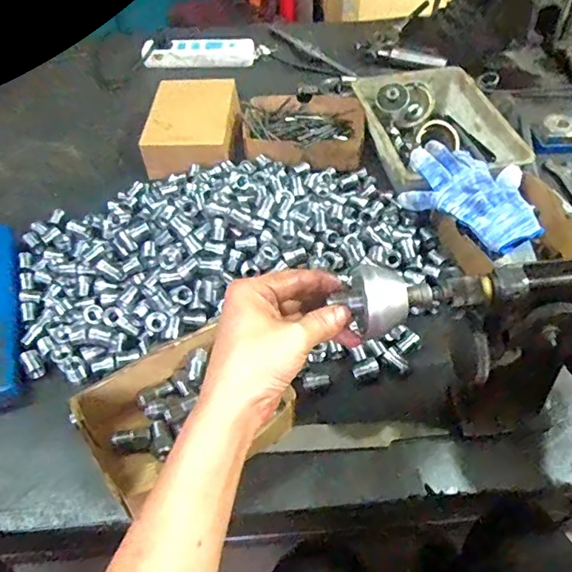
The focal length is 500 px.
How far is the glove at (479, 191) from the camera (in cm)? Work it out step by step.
Opposite edges: (400, 193), (540, 236)
Real span ≈ 17.4 cm
Apparent span = √((540 − 400)² + (236 − 193)²) = 146 px
Distance from the camera = focal length × real span / apparent span = 500 × 17.4 / 146 = 59.6 cm
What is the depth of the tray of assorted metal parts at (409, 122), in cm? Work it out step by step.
Opposite edges: (387, 178), (529, 145)
Real span ≈ 20.4 cm
Apparent span = √((529 − 387)² + (178 − 145)²) = 146 px
Distance from the camera = focal length × real span / apparent span = 500 × 20.4 / 146 = 69.9 cm
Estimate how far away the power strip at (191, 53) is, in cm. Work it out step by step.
Opposite edges: (140, 54), (255, 52)
Real span ≈ 21.3 cm
Apparent span = √((255 − 140)² + (54 − 52)²) = 115 px
Distance from the camera = focal length × real span / apparent span = 500 × 21.3 / 115 = 92.6 cm
